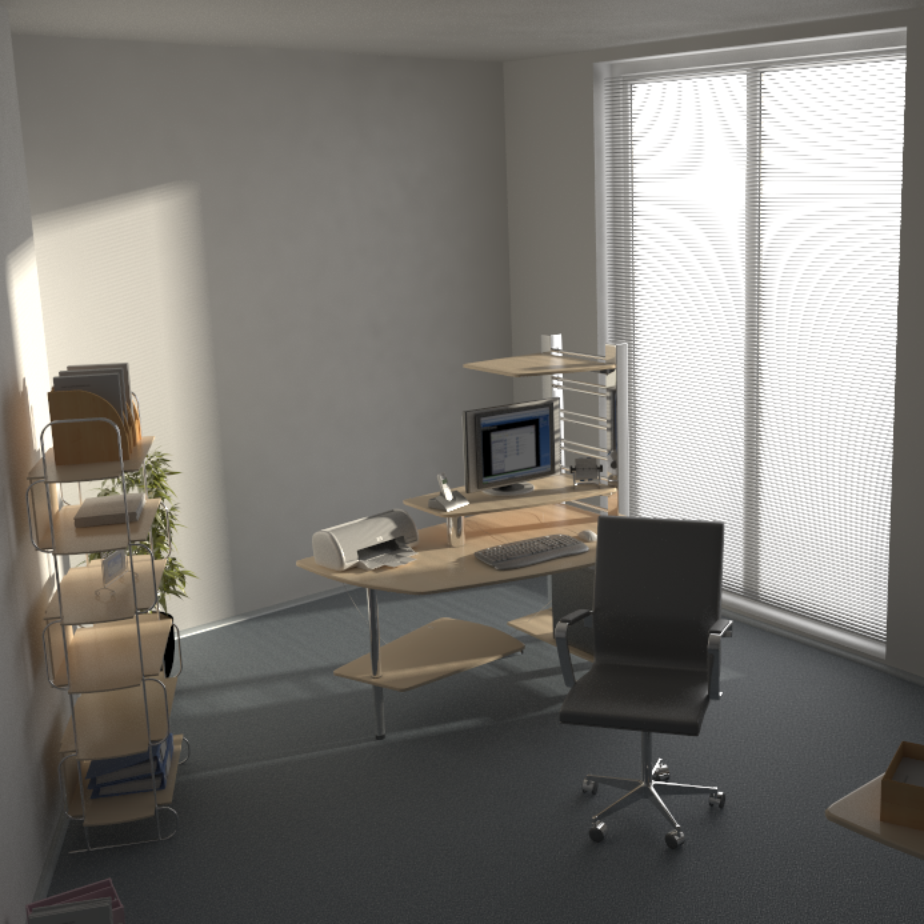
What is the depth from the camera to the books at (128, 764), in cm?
447.6
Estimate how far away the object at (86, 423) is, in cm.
416.7
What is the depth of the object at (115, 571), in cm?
433.7
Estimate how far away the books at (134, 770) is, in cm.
448.9
